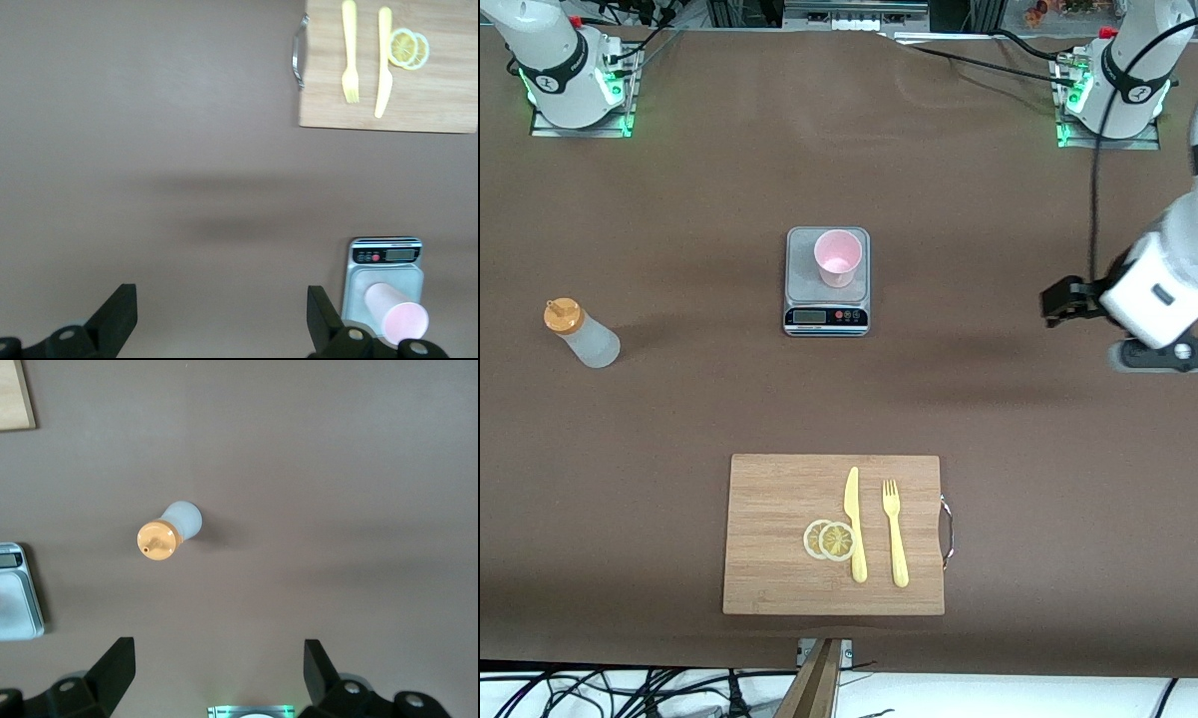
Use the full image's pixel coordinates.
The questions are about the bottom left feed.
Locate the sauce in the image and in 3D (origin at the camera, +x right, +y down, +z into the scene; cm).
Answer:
(169,530), at (-9.4, -1.3, 37.9)

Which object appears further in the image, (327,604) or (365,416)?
(327,604)

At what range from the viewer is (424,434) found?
483mm

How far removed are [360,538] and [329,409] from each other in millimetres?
234

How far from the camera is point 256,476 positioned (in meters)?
0.51

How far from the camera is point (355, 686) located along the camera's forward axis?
104 mm

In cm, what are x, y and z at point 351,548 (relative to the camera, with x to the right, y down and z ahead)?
(20.8, 1.5, 53.9)

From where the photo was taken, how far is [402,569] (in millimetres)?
546

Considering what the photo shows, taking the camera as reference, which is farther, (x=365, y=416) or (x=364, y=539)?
(x=364, y=539)

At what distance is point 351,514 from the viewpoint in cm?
52.2

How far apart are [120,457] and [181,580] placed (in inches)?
10.00

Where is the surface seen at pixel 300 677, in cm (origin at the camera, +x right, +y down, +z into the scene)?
(12.9, 29.5, 61.8)

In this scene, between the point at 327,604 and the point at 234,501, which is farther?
the point at 327,604

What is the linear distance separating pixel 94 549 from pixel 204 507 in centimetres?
23.5

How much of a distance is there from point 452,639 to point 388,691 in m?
0.17

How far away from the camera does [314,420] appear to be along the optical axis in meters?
0.48

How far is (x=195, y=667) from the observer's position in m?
0.62

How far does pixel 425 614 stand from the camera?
56.7 cm
